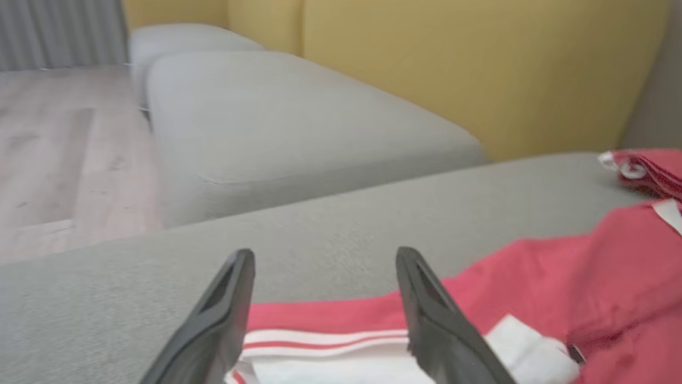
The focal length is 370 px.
<question>How far away from the viewer does the surface at x=149, y=192 sit (centimetres)?</question>
<answer>113.2</answer>
<question>How far away from the viewer does the surface at x=409, y=283 sit (centimetres)?</question>
<answer>9.2</answer>
<question>How far away from the viewer does the surface at x=508, y=248 sit (centimetres)?</question>
<answer>24.8</answer>
<question>How far away from the viewer does the surface at x=581, y=72 sit (centimetres)?</question>
<answer>65.4</answer>
<question>How far away from the viewer does the surface at x=526, y=68 sit (centimetres)?</question>
<answer>68.0</answer>
<question>How far away from the viewer does the surface at x=182, y=39 sit (centimetres)?</question>
<answer>165.1</answer>
<question>Give me the depth of the surface at x=188, y=366. (Unit: centimetres)</question>
<answer>6.3</answer>
